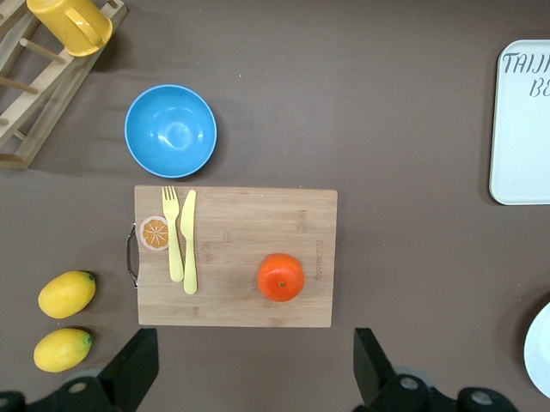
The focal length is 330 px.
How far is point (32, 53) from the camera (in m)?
0.516
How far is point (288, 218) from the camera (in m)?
0.545
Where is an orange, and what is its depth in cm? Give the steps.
Pixel: (281, 279)
Endpoints: (281, 253), (281, 301)
Span in the image = 301 − 253 = 48 px
Real span ≈ 7.3 cm
Depth = focal length × real span / span in the image = 330 × 7.3 / 48 = 50.2 cm
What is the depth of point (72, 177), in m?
0.542
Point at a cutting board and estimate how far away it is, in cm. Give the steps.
Pixel: (243, 223)
Endpoints: (139, 255), (333, 258)
Span in the image = √((333 − 139)² + (258 − 255)²) = 194 px
Real span ≈ 32.0 cm
Depth = focal length × real span / span in the image = 330 × 32.0 / 194 = 54.4 cm
